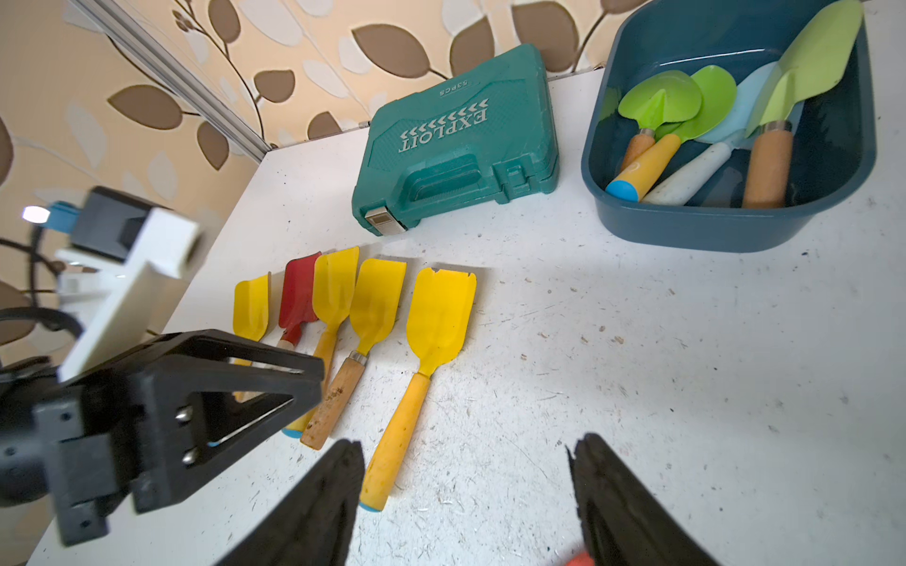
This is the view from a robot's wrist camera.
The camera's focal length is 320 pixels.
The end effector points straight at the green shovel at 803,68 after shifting 9.7 in to the right and 4.4 in up.
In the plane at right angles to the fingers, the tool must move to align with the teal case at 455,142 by 0.3 in to the left and 2.2 in up.
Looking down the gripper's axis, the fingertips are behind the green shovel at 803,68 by 8.1 in.
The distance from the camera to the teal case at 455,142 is 13.9 in.
